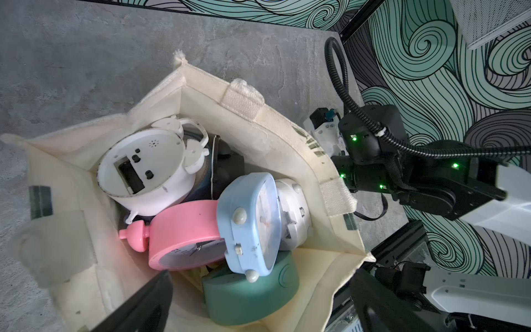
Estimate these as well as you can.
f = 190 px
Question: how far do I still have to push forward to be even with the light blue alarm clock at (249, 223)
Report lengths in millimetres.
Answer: 67 mm

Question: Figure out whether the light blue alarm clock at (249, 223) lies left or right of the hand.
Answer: left

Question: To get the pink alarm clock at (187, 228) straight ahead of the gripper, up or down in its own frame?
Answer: down

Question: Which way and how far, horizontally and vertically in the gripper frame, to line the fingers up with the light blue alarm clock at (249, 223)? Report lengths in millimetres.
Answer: left by 11 mm, then down by 28 mm

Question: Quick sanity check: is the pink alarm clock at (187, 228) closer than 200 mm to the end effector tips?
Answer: yep

